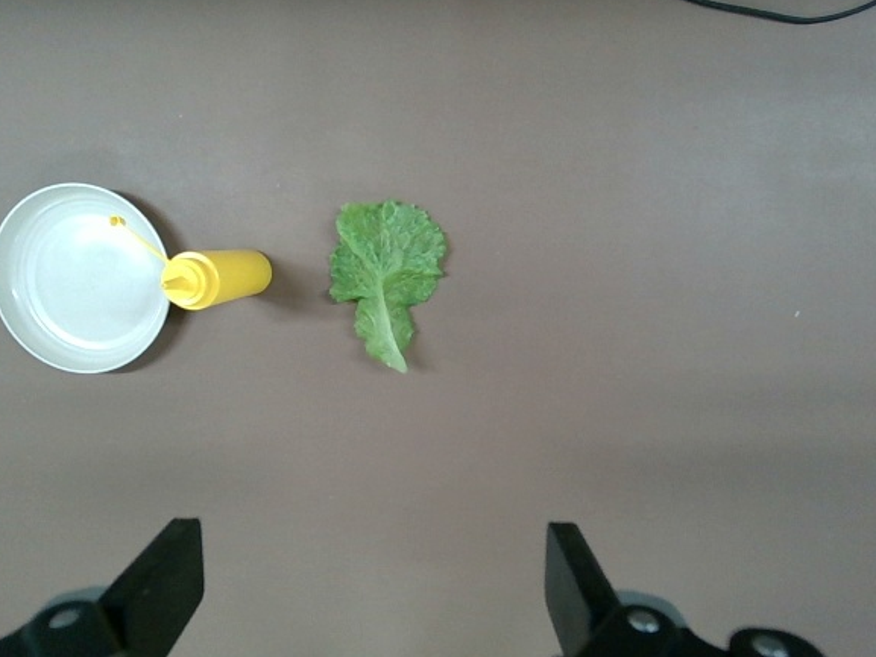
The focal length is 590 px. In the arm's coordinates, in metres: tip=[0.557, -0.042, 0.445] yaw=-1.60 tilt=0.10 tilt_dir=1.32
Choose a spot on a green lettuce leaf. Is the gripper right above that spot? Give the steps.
Green lettuce leaf: at (386, 260)
Where the gripper would land: (445, 340)
Offset right in the image: about -0.056 m
Offset up in the image: about 0.082 m
Image right, in the arm's axes = (cos(yaw), sin(yaw)) = (cos(-1.60), sin(-1.60)) = (-0.029, -1.000)
Image up, in the arm's axes = (-sin(yaw), cos(yaw)) = (1.000, -0.029)
Move = offset right * image right + offset up * image up = -0.056 * (-0.029, -1.000) + 0.082 * (1.000, -0.029) = (0.084, 0.054) m
Target = tip + move = (0.557, -0.042) + (0.084, 0.054) = (0.641, 0.012) m
Length of the move = sqrt(0.084^2 + 0.054^2) = 0.100 m
Lined up (within 0.02 m)? 0.100 >= 0.02, so no
